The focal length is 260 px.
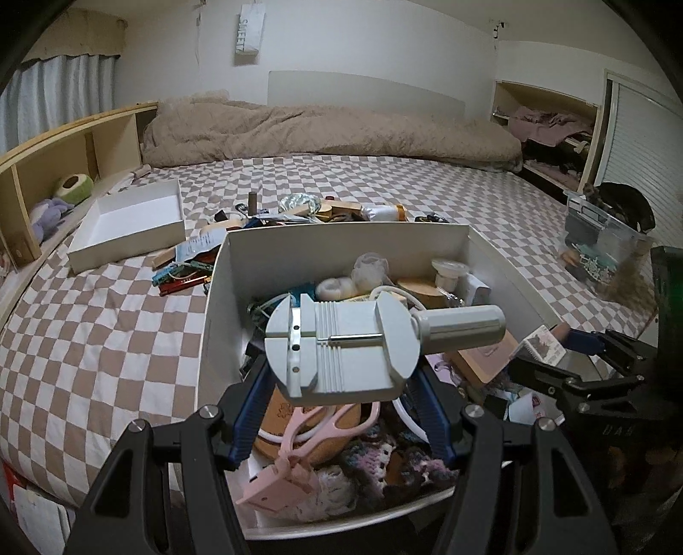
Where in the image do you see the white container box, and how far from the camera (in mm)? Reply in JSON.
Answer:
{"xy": [341, 252], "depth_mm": 298}

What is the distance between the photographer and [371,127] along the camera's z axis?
3.220 feet

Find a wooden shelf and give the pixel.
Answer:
[51,170]

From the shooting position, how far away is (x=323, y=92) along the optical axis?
1066 mm

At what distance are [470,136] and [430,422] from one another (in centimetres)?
144.6

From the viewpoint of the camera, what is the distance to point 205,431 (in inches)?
2.50

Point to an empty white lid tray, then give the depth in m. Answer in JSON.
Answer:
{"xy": [127, 221], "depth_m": 0.481}

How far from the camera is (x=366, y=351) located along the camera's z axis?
107 millimetres

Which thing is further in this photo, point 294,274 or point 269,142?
point 269,142

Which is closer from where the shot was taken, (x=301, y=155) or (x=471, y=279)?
(x=471, y=279)

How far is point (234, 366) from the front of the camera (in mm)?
225

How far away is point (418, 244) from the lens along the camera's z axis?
1.036 ft

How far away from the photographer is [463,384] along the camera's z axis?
213mm

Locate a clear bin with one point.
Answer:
[605, 238]

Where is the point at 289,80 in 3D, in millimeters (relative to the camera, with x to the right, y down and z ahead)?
(-248, -1066, 986)

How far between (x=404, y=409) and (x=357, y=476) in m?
0.062

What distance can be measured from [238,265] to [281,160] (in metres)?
0.791

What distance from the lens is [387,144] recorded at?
3.281 ft

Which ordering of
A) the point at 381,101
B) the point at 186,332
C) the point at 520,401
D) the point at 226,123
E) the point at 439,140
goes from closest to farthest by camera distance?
the point at 520,401 → the point at 186,332 → the point at 226,123 → the point at 439,140 → the point at 381,101

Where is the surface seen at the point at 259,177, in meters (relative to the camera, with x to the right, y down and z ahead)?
(-0.247, -0.358, 0.739)

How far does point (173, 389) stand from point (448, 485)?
0.889 feet
